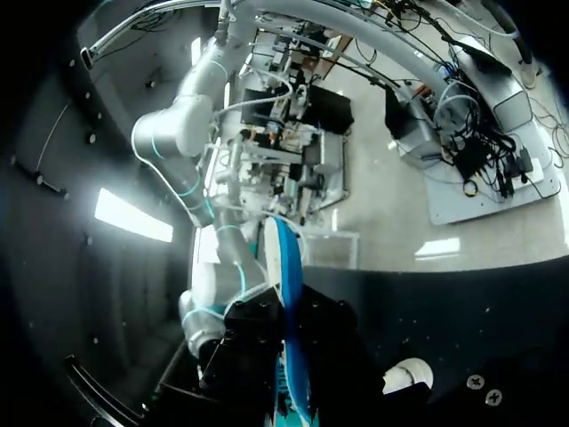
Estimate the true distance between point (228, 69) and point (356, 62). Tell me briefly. 393 mm or so.
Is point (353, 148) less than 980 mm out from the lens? No
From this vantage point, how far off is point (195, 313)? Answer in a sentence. It's roughly 326 mm from the lens.
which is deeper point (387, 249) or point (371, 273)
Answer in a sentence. Point (387, 249) is further.
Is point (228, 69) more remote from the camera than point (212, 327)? Yes
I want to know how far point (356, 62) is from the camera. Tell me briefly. Depth: 417 mm.
